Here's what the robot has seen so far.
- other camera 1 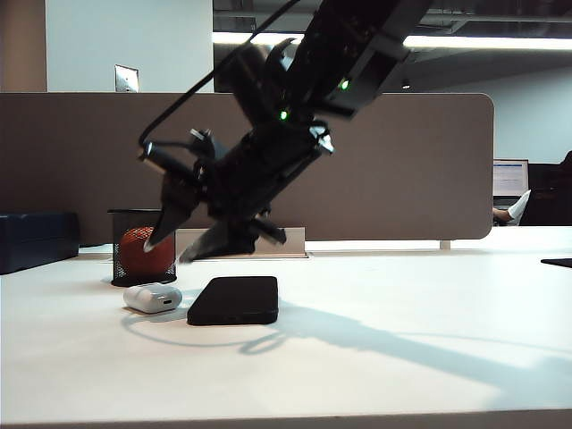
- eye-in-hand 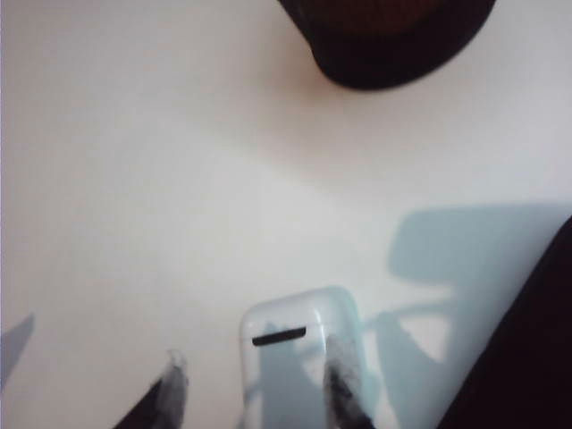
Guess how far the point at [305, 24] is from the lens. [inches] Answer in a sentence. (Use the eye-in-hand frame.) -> That's 6 inches.
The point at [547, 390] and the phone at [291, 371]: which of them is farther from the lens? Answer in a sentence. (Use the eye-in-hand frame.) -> That would be the phone at [291, 371].
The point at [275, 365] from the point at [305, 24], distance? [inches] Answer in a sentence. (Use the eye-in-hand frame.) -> It comes to 5 inches.
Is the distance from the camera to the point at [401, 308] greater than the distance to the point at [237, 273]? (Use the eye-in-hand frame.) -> Nope
